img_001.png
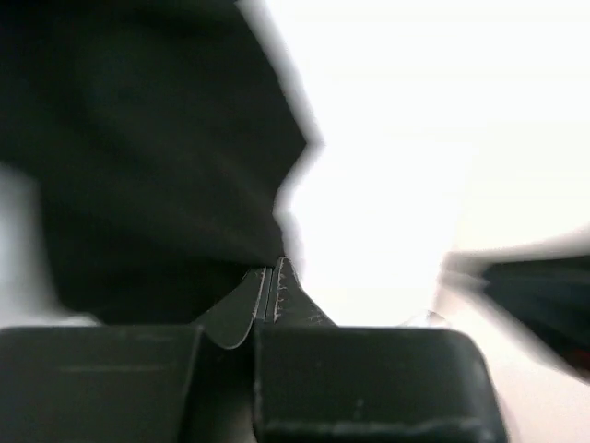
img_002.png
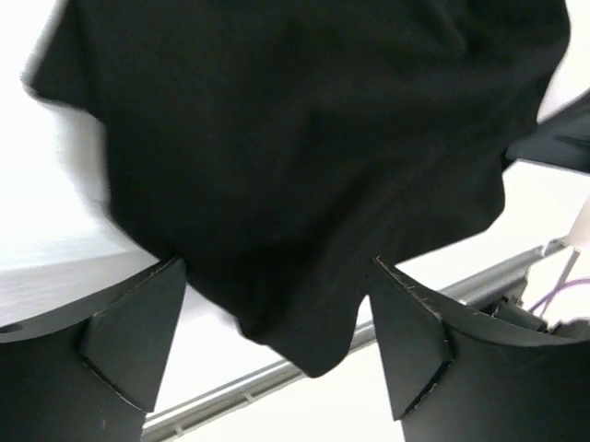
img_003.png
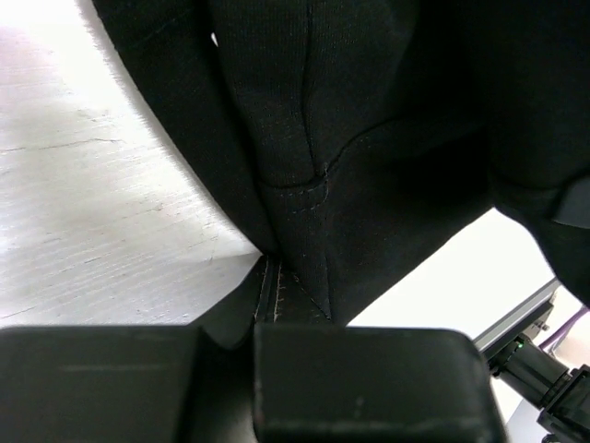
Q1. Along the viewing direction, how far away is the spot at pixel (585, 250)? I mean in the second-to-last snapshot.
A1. Looking through the camera, the spot at pixel (585, 250) is about 66.5 cm away.

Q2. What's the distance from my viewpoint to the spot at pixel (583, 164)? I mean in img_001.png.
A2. From where the picture was taken, the spot at pixel (583, 164) is about 51.5 cm away.

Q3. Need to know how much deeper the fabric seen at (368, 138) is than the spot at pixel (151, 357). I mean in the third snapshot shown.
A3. Measured from the camera, the fabric seen at (368, 138) sits behind the spot at pixel (151, 357) by 10.9 cm.

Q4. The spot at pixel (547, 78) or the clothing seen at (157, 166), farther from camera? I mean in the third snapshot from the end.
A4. Between the clothing seen at (157, 166) and the spot at pixel (547, 78), the one that lies farther from the camera is the spot at pixel (547, 78).

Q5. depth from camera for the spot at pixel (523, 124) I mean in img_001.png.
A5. By my estimate, the spot at pixel (523, 124) is 55.8 cm from the camera.

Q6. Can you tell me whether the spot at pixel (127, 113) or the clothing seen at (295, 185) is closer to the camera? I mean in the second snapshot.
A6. Out of the spot at pixel (127, 113) and the clothing seen at (295, 185), closest to the camera is the spot at pixel (127, 113).

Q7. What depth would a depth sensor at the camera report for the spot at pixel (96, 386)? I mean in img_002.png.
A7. Looking through the camera, the spot at pixel (96, 386) is about 8.2 cm away.

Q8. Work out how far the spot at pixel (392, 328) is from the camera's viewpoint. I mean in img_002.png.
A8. The spot at pixel (392, 328) has a depth from the camera of 11.3 cm.

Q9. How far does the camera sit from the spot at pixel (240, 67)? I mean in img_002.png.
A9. The spot at pixel (240, 67) has a depth from the camera of 13.6 cm.

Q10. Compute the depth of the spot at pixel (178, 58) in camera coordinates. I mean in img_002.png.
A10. The distance between the lens and the spot at pixel (178, 58) is 12.0 cm.

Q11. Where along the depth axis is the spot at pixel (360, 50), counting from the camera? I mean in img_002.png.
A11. The spot at pixel (360, 50) lies at roughly 16.3 cm from the camera.

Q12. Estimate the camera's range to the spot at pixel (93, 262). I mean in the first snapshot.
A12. The camera is separated from the spot at pixel (93, 262) by 19.2 cm.

